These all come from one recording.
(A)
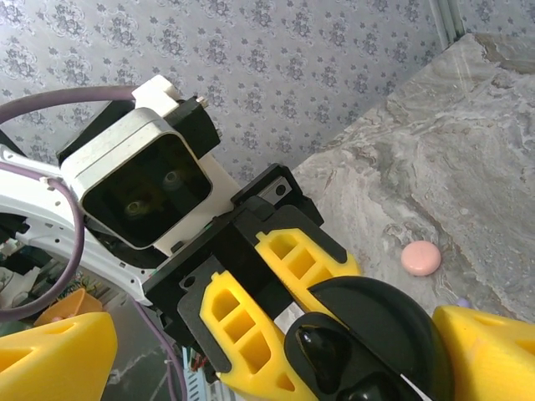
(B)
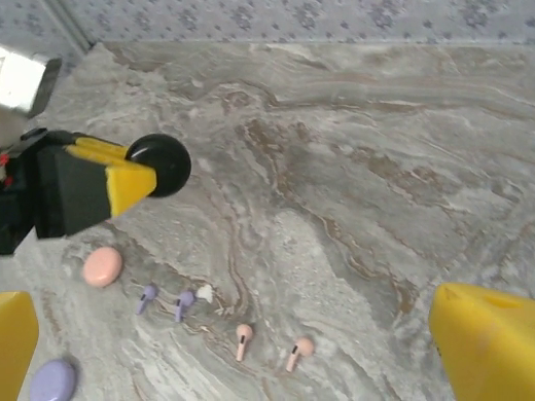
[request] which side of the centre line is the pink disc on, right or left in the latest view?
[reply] Left
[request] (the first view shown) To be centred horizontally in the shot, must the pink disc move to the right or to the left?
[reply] Left
